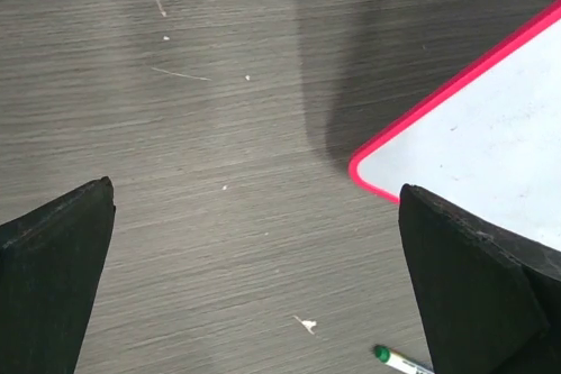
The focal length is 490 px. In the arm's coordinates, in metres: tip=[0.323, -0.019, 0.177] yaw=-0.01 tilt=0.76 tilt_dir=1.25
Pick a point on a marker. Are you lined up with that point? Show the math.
Marker: pixel (387, 355)
Going straight down, the gripper lands at: (184, 123)
Offset right in the picture ≈ 0.152 m
Offset up in the picture ≈ -0.189 m
Picture right, in the arm's axes = (cos(yaw), sin(yaw)) = (cos(-0.01), sin(-0.01)) = (1.000, -0.010)
Picture up, in the arm's axes = (-sin(yaw), cos(yaw)) = (0.010, 1.000)
Move = offset right × picture right + offset up × picture up = 0.152 × (1.000, -0.010) + (-0.189) × (0.010, 1.000) = (0.150, -0.191) m
Target = tip + move = (0.323, -0.019) + (0.150, -0.191) = (0.473, -0.210) m
Length of the move = √(0.150² + (-0.191)²) = 0.243 m
Lined up (within 0.02 m)? 0.243 ≥ 0.02, so no
